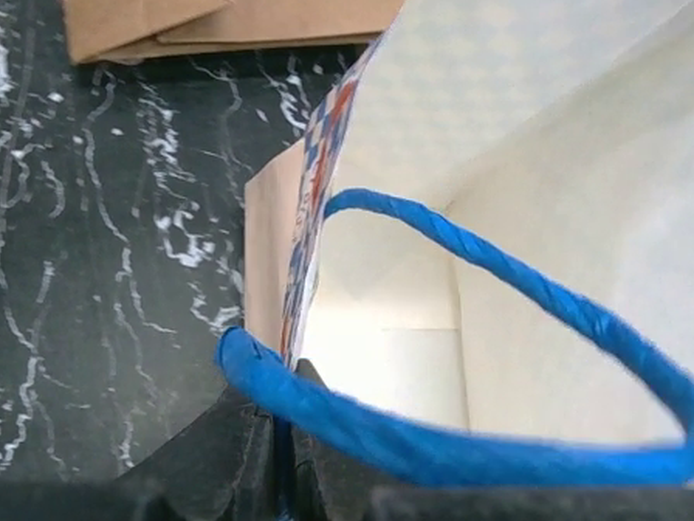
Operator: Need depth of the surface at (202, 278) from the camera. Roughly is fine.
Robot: Approx. 44 cm
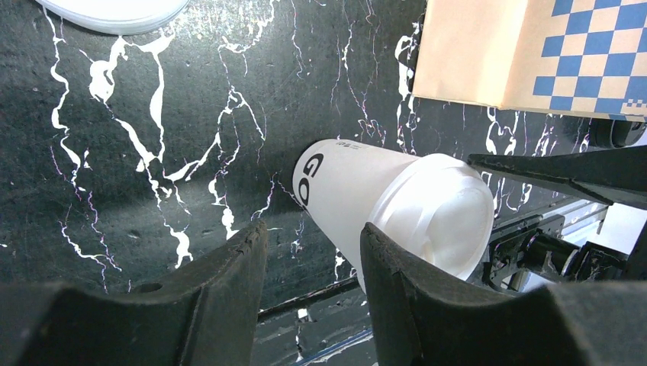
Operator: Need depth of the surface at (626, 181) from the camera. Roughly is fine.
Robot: Approx. 11 cm
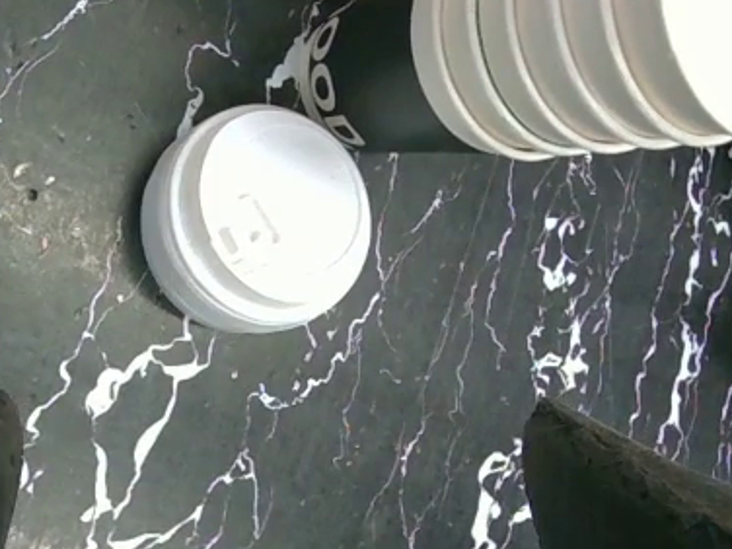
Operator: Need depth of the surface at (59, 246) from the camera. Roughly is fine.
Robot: Approx. 32 cm
